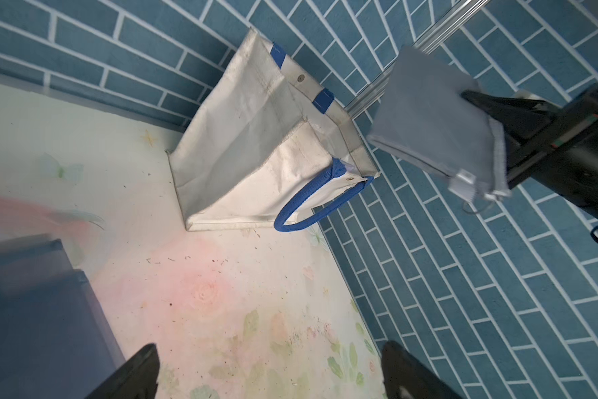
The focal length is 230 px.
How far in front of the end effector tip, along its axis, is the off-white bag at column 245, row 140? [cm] It's 25.9 cm.
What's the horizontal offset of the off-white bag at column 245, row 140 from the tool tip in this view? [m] It comes to 0.035 m to the left.
